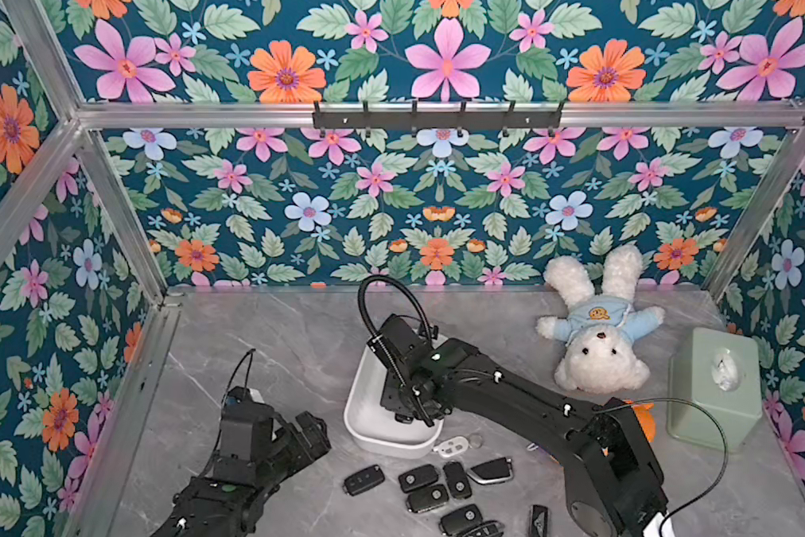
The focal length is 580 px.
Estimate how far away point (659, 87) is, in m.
0.933
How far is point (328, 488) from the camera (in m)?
0.952
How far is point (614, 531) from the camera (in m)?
0.583
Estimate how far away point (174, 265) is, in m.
1.224
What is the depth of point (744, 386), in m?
0.961
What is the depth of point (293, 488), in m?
0.949
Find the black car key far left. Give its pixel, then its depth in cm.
(355, 483), 94.1 cm
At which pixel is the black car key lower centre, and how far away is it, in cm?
(456, 521), 90.3 cm
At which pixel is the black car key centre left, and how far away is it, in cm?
(425, 475), 95.1 cm
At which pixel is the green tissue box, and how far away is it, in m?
(715, 390), 0.961 m
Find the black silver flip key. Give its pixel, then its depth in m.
(488, 472), 0.958 m
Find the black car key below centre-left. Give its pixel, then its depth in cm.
(431, 496), 92.0 cm
